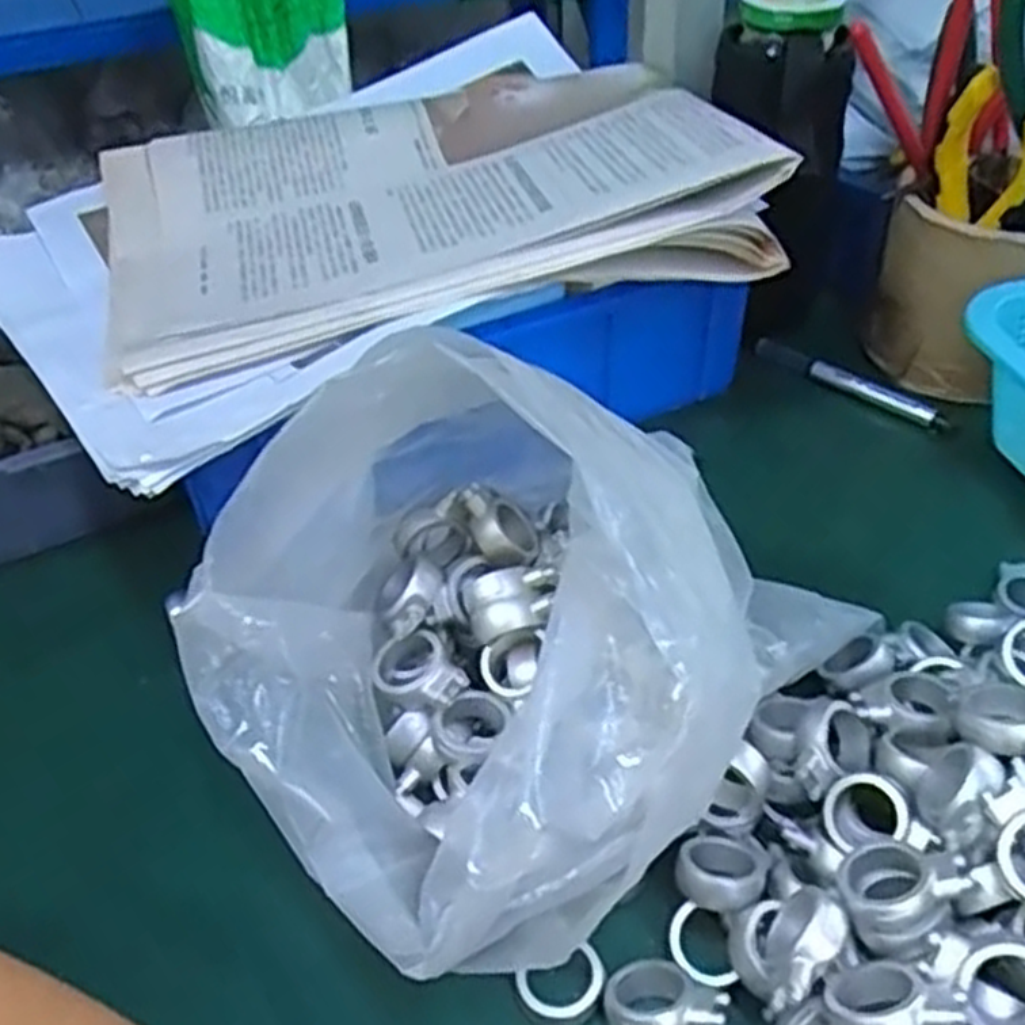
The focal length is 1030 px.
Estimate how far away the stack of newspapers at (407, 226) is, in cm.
47.0
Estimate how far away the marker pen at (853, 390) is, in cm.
52.7
